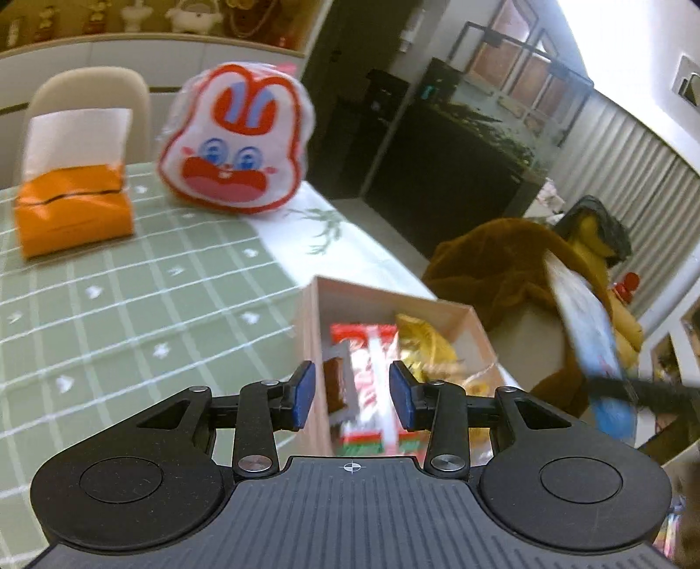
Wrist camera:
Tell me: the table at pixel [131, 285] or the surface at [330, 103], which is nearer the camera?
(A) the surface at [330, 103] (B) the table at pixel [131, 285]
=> B
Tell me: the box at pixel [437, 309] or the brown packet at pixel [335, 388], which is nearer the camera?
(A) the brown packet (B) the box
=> A
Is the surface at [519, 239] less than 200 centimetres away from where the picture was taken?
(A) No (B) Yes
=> B
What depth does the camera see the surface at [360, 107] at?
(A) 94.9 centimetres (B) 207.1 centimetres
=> B
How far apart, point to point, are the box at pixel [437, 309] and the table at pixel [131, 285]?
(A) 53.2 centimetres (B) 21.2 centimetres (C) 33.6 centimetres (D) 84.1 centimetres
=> C
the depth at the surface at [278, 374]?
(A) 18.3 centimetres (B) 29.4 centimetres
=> B
